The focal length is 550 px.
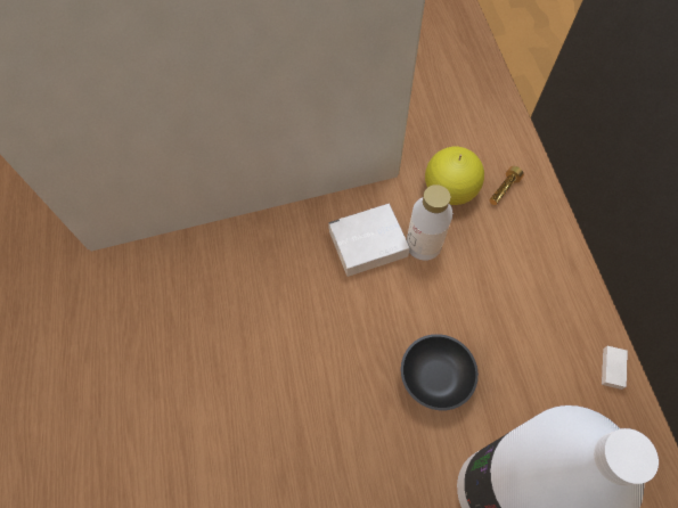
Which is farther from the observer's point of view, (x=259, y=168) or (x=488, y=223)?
(x=488, y=223)

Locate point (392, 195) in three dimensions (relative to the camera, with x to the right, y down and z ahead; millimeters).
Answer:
(74, -81, 763)

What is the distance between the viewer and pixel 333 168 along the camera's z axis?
715 millimetres

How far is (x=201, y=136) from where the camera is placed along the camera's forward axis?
0.596m

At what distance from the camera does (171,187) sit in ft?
2.161

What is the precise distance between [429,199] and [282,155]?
0.601ft

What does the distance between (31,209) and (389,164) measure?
489 mm

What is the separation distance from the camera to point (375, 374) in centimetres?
65.1

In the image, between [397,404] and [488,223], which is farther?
[488,223]

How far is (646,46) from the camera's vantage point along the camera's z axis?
106.1 cm

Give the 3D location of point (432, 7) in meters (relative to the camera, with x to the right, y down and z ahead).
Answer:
(0.156, -0.413, 0.928)

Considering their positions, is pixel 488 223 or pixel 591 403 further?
pixel 488 223

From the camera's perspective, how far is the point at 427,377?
0.645 metres

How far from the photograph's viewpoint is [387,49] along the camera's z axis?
561mm

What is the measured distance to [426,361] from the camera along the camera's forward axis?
0.653 metres

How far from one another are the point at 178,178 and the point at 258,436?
12.18 inches

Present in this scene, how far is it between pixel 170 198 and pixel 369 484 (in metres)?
0.404

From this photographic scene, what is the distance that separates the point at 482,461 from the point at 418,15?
42.2 cm

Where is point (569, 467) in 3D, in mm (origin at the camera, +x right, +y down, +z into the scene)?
(146, 135, 348)

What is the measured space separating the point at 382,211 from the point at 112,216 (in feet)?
1.098

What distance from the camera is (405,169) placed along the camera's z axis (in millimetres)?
782
